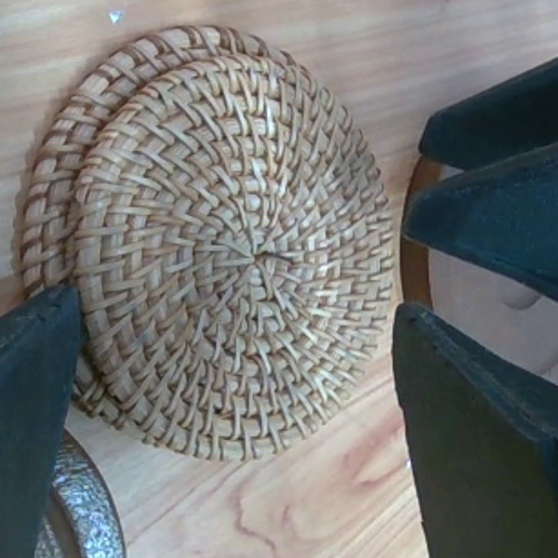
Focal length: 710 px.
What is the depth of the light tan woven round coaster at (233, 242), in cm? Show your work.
Real size ≈ 9.7 cm
Opposite edges: (196, 63), (271, 452)
Apparent size = √((271 − 196)² + (452 − 63)²) = 396 px
Distance = focal length × real size ÷ apparent size = 710 × 9.7 ÷ 396 = 17.4 cm
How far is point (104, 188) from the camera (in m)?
0.151
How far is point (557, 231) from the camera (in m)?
0.153
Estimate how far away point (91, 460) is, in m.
0.159
